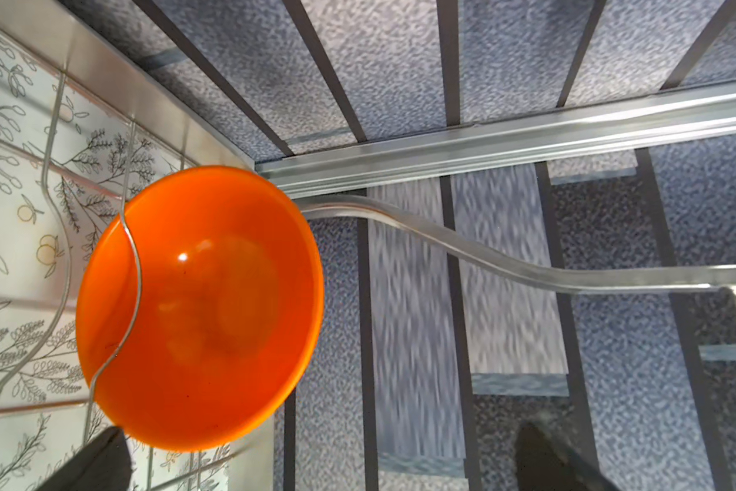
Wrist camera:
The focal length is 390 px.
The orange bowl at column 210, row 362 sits 0.10 metres from the gripper's fingertips.
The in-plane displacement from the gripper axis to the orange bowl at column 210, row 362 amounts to 0.05 metres to the left and 0.05 metres down.
